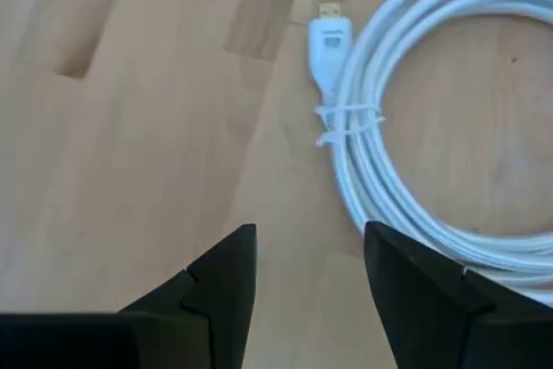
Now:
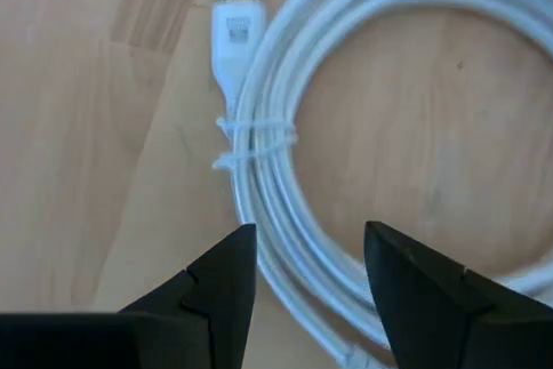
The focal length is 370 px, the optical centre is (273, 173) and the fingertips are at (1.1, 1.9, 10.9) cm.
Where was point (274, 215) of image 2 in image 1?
[369, 183]
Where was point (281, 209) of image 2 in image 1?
[375, 177]
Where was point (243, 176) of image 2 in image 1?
[342, 150]
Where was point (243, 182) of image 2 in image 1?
[343, 155]
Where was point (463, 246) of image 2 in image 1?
[527, 208]
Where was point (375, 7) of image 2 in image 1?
[442, 16]
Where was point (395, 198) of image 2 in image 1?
[468, 169]
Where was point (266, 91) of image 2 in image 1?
[359, 82]
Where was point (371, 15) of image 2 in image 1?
[439, 22]
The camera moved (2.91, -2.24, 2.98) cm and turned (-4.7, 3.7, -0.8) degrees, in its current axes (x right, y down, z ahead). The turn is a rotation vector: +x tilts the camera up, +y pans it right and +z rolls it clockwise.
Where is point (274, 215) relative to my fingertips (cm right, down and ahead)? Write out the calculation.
Same point in image 1: (369, 183)
Lens distortion: small
With the camera's turn undone = (369, 183) rotated by (4.7, -3.7, 0.8) degrees = (344, 154)
Shift in x = 344 - 274 = 70 px
Pixels from centre = 344 - 273 = 71 px
Depth = (focal length · move right - pixels from centre · move ahead) / shift = (370 · 2.91 - 71 · 2.98) / 70 = (1076.7 - 211.58) / 70 = 865.12 / 70 = 12.4 cm
Right of the camera = (x - centre x) · depth / focal length = (274 - 273) · 12.4 / 370 = 0.0 cm
Down from the camera = (y - centre y) · depth / focal length = (215 - 173) · 12.4 / 370 = 1.4 cm
Offset = (right, down, depth) - fingertips = (0.0, 1.4, 12.4) - (1.1, 1.9, 10.9) = (-1.1, -0.5, 1.5) cm
Would closing now pinch that exact spot? no
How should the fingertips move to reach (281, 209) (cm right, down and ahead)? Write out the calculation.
Same point in image 1: (375, 177)
Lens distortion: small
With the camera's turn undone = (375, 177) rotated by (4.7, -3.7, 0.8) degrees = (350, 148)
Shift in x = 350 - 281 = 69 px
Pixels from centre = 350 - 273 = 77 px
Depth = (focal length · move right - pixels from centre · move ahead) / shift = (370 · 2.91 - 77 · 2.98) / 69 = (1076.7 - 229.46) / 69 = 847.24 / 69 = 12.3 cm
Right of the camera = (x - centre x) · depth / focal length = (281 - 273) · 12.3 / 370 = 0.3 cm
Down from the camera = (y - centre y) · depth / focal length = (209 - 173) · 12.3 / 370 = 1.2 cm
Offset = (right, down, depth) - fingertips = (0.3, 1.2, 12.3) - (1.1, 1.9, 10.9) = (-0.8, -0.7, 1.4) cm
Would closing now pinch that exact spot? no
